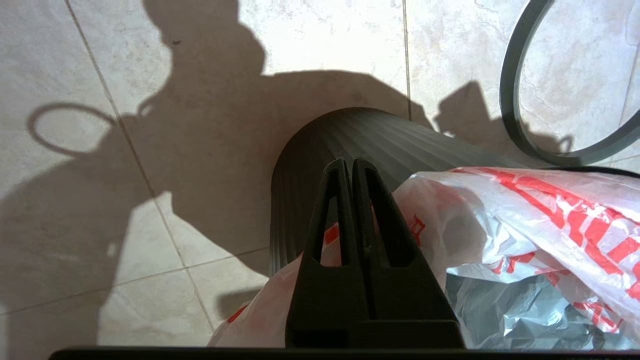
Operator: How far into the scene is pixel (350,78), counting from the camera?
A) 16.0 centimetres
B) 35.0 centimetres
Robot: B)
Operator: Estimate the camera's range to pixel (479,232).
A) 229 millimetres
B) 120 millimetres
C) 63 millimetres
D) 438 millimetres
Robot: B)
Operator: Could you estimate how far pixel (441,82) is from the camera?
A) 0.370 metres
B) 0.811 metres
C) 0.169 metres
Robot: A)
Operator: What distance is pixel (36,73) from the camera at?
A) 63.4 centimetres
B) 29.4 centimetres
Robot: B)
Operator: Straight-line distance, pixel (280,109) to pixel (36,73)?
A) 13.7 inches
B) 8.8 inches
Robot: B)
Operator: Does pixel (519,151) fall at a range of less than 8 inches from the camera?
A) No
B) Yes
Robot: A)
